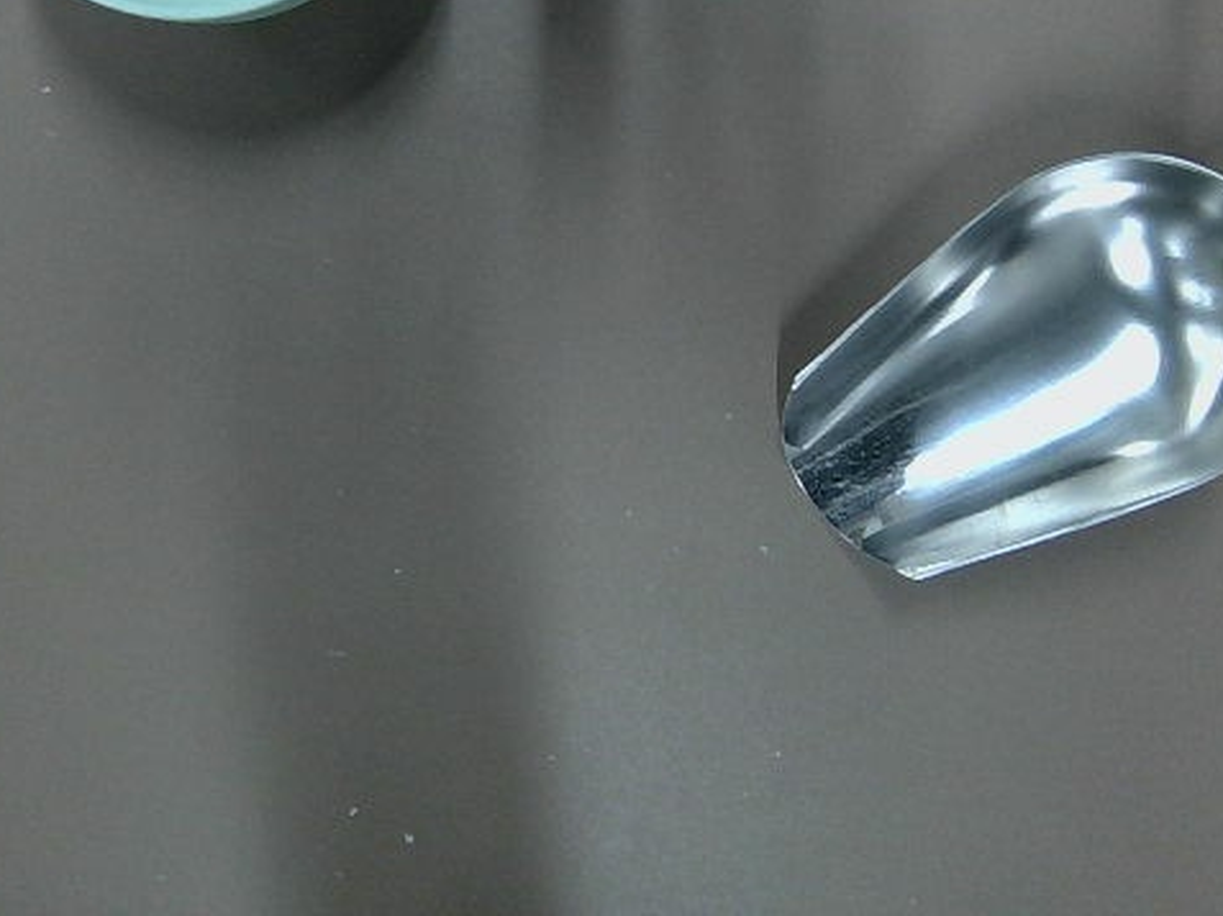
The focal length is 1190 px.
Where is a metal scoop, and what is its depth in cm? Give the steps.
Location: (1101, 345)
Endpoints: (1050, 173), (1166, 496)
Size in the image = √((1166 − 1050)² + (496 − 173)²) = 343 px
Physical size ≈ 9.8 cm
Depth = focal length × physical size ÷ size in the image = 1190 × 9.8 ÷ 343 = 34.0 cm
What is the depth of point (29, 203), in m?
0.376
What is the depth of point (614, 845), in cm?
36.9
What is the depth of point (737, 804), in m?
0.368
